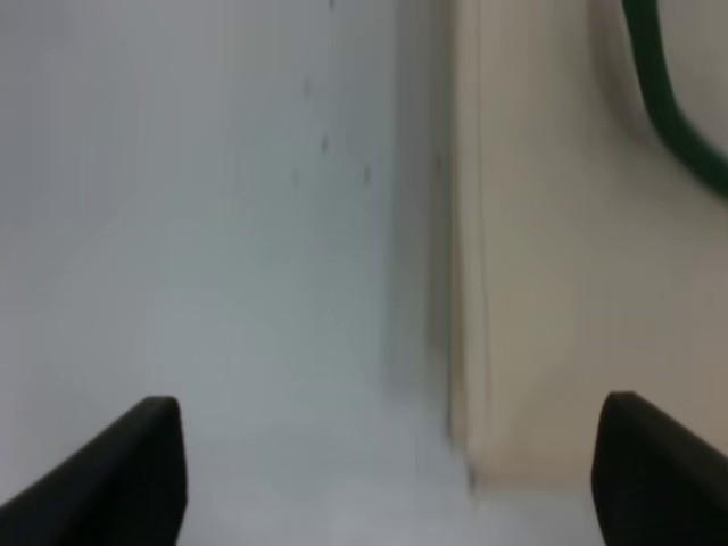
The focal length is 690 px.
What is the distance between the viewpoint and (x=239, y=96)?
0.324m

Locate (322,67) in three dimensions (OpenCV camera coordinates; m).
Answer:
(-0.022, -0.098, 0.323)

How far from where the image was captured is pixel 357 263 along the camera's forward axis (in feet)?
1.095

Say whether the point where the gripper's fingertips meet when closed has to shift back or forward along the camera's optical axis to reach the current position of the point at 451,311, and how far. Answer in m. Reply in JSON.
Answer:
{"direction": "forward", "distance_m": 0.214}

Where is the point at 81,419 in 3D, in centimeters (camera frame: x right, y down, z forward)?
(-14.3, 7.0, 34.5)

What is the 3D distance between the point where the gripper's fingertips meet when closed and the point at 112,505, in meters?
0.048

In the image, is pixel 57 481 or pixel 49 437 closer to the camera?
pixel 57 481

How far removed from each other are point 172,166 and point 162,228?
30mm

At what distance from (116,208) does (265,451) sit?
0.139 meters

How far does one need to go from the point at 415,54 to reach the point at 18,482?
0.287 meters

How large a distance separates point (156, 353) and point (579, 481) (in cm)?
21.6

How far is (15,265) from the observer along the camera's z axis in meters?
0.334

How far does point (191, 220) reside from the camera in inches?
13.04

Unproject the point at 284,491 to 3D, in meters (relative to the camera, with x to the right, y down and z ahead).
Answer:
(-0.043, 0.109, 0.351)

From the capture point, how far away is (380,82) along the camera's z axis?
0.323m

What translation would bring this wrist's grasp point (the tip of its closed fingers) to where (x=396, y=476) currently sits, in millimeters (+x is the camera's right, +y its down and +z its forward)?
(10, 71, 227)

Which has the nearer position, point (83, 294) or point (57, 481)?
point (57, 481)

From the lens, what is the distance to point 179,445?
12.1cm

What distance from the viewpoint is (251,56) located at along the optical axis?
322 millimetres

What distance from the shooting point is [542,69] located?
0.319m

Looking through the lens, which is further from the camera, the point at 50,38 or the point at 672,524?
the point at 50,38

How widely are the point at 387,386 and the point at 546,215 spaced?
0.113 meters

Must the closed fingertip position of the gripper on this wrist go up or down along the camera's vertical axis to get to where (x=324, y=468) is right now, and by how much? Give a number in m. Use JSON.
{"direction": "down", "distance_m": 0.066}

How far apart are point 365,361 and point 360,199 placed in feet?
0.262

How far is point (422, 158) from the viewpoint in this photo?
12.89 inches
